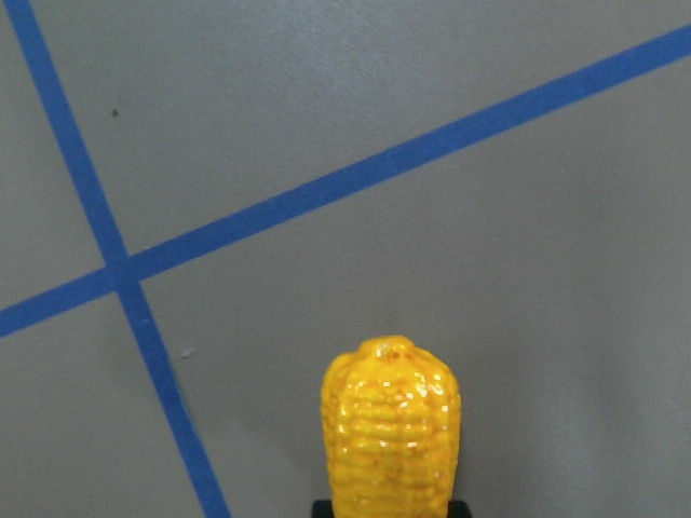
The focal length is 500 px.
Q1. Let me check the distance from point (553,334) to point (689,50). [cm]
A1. 11.3 centimetres

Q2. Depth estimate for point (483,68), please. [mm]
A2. 184 millimetres

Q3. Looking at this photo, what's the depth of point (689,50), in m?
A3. 0.178 metres

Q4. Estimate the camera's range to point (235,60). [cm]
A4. 19.2 centimetres

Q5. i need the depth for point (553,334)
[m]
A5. 0.186 metres

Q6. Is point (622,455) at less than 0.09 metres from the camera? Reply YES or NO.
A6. NO

